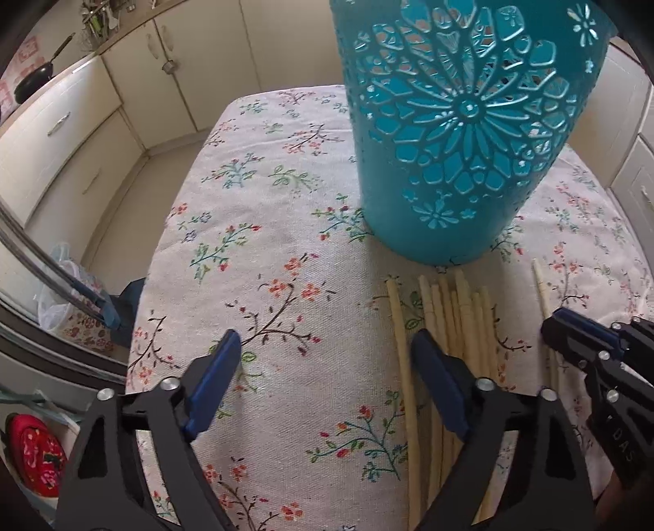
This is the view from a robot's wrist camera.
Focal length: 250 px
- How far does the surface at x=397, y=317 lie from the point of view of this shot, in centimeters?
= 12.6
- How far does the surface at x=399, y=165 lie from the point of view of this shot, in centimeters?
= 9.3
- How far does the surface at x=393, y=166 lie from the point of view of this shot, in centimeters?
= 9.6
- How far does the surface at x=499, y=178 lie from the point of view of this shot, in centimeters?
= 7.2
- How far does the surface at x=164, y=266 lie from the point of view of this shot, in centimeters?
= 15.4
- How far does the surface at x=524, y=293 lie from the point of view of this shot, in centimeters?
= 12.2
